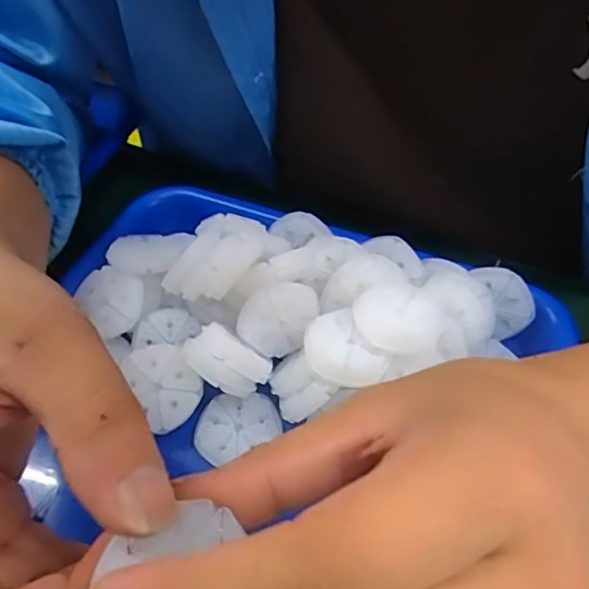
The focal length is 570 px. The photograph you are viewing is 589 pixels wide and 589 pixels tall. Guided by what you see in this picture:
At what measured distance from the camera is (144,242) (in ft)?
1.009

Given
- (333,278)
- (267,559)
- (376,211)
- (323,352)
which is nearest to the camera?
(267,559)

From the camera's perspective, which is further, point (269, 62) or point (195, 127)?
point (195, 127)

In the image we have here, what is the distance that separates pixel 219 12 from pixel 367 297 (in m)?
0.141

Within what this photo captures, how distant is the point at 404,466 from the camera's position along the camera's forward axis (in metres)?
0.117

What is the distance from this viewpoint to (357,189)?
326mm

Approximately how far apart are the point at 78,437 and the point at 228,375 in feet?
0.388

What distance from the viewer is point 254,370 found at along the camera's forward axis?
0.851 ft

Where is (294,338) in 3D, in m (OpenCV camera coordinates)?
(0.000, 0.021, 0.271)

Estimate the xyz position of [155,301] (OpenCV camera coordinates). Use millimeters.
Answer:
(-72, 4, 296)

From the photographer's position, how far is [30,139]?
26.9cm

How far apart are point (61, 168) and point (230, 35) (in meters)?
0.106

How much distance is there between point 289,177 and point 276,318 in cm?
12.7

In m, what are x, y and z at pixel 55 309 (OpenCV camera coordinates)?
(-0.066, 0.004, 0.158)

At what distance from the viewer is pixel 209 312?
0.930ft

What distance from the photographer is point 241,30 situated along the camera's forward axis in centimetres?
26.0

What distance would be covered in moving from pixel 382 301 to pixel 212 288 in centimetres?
7.6

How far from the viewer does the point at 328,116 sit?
29.6 cm

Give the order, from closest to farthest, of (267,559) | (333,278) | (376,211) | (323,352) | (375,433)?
(267,559) < (375,433) < (323,352) < (333,278) < (376,211)

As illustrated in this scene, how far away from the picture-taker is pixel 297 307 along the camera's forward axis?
262mm

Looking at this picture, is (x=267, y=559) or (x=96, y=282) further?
(x=96, y=282)

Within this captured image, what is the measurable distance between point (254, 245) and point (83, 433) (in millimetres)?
139

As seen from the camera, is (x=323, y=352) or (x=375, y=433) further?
(x=323, y=352)
